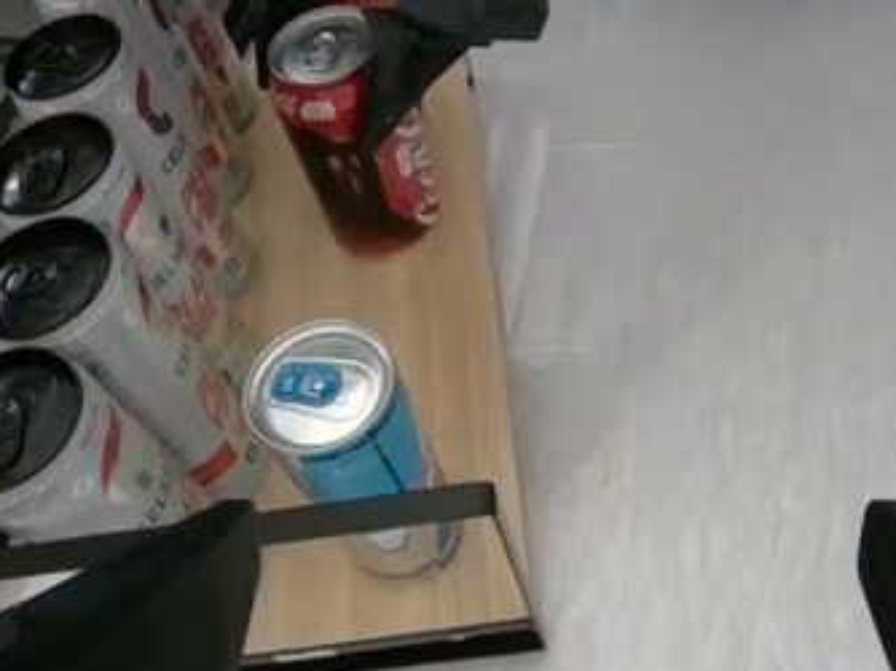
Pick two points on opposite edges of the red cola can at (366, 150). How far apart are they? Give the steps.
Physical size ≈ 12.9 cm
Edge pixels: (303, 15), (410, 243)
Apparent size = sqrt((410 - 303)^2 + (243 - 15)^2) = 252 px
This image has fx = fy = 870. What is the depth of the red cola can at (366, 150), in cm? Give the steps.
Distance = focal length * physical size / apparent size = 870 * 12.9 / 252 = 44.5 cm
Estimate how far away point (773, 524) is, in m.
0.423
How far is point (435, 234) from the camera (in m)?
0.493
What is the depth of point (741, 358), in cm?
47.3
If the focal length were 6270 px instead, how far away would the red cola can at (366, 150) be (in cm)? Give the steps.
Distance = focal length * physical size / apparent size = 6270 * 12.9 / 252 = 321.0 cm
